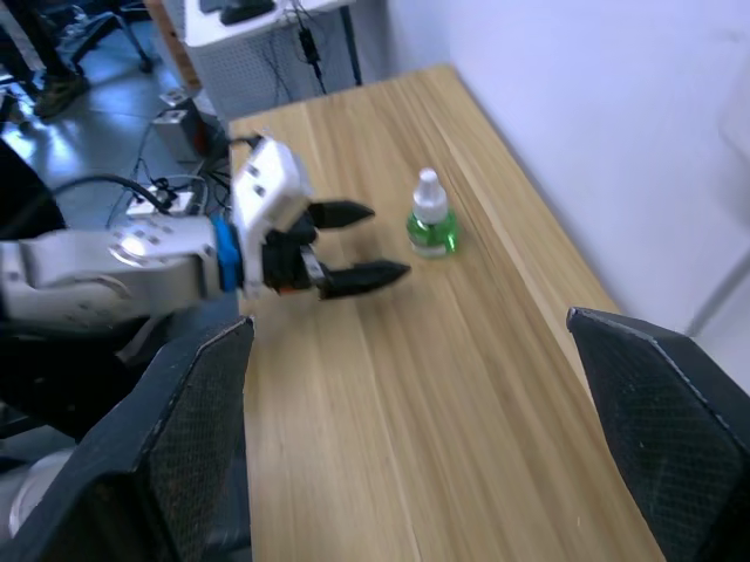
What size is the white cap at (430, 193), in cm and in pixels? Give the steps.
Real size ≈ 4.6 cm
Edge pixels: (430, 169), (430, 224)
Size in the image = 224 - 169 = 55 px
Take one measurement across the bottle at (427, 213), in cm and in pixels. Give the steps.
Real size ≈ 3.8 cm
Edge pixels: (407, 220), (449, 207)
Size in the image = sqrt((449 - 407)^2 + (220 - 207)^2) = 44 px
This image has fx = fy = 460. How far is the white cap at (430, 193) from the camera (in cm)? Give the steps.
Depth = focal length * real size / size in the image = 460 * 4.6 / 55 = 38.5 cm
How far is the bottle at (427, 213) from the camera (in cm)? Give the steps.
Depth = focal length * real size / size in the image = 460 * 3.8 / 44 = 39.7 cm
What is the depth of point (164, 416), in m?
0.064
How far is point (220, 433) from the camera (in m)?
0.081
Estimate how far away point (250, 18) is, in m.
0.878
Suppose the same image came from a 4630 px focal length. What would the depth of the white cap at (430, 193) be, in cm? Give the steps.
Depth = focal length * real size / size in the image = 4630 * 4.6 / 55 = 387.2 cm
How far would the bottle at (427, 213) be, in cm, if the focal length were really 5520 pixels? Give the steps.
Depth = focal length * real size / size in the image = 5520 * 3.8 / 44 = 476.7 cm
